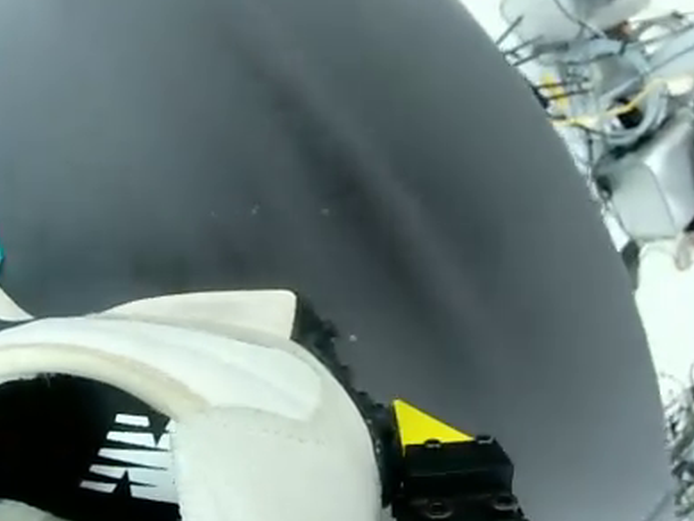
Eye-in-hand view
the point at (x=489, y=225)/the point at (x=655, y=305) closer to camera ... point at (x=489, y=225)
the point at (x=386, y=40) or the point at (x=602, y=152) nearer camera ... point at (x=386, y=40)
the point at (x=434, y=388) distance from lens (centimeters) ... 22.4
straight-line distance the point at (x=655, y=305) to the point at (x=487, y=298) (centimeters) ... 129.7
depth reading for the point at (x=197, y=227) (centimeters) ... 21.5
the point at (x=487, y=298) distance from lens (centimeters) ... 22.2
